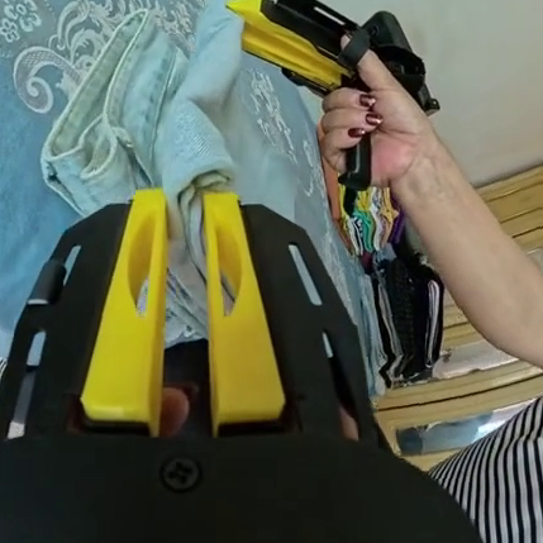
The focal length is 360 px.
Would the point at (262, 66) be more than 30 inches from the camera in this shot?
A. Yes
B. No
A
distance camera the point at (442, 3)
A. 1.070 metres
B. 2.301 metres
A
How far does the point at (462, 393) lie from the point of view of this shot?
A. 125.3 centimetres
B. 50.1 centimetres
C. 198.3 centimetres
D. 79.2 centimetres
C
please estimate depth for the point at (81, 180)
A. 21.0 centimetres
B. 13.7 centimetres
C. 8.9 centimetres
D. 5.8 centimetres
A
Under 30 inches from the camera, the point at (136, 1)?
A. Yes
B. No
A
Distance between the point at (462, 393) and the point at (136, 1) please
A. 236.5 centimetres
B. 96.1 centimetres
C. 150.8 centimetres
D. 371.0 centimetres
A
